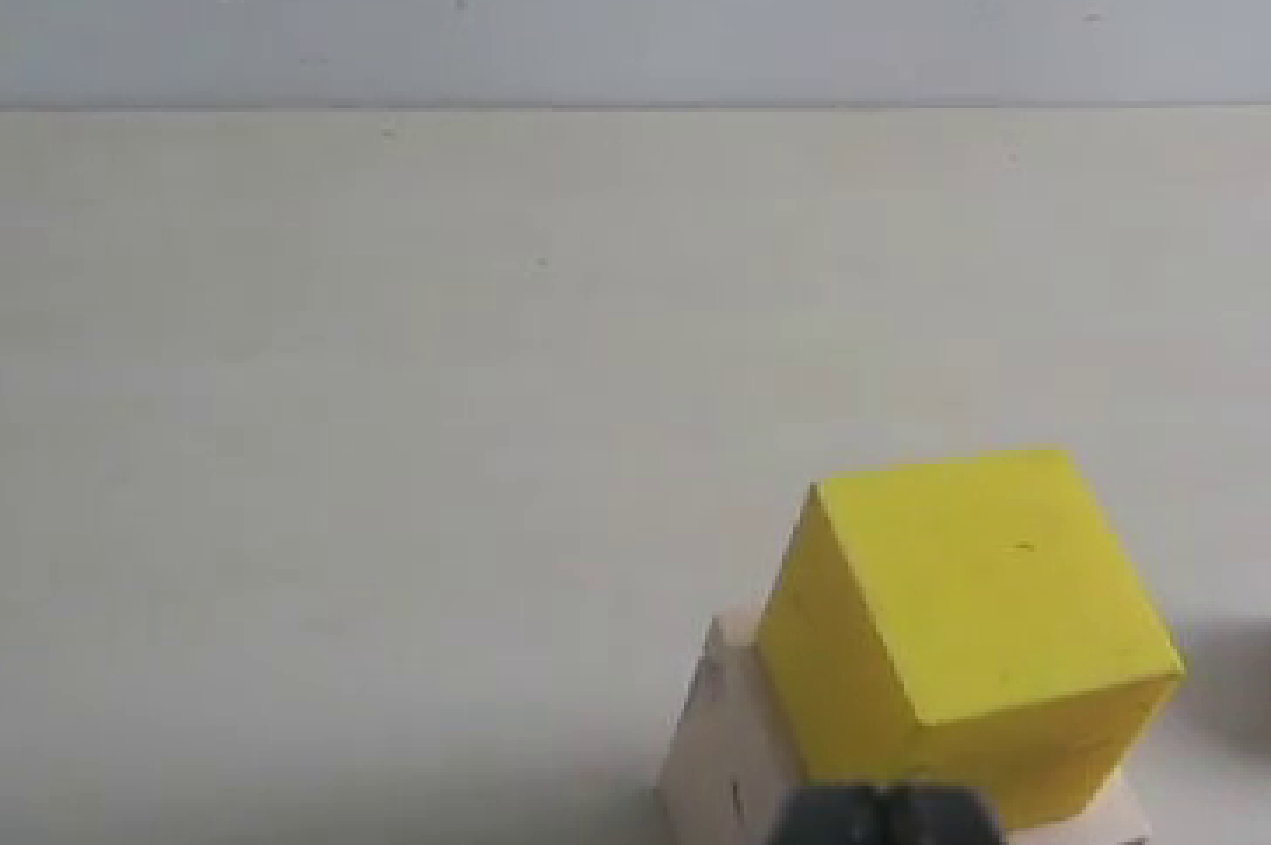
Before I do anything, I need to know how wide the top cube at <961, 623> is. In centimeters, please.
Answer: 8.7cm
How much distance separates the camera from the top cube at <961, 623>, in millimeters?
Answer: 336mm
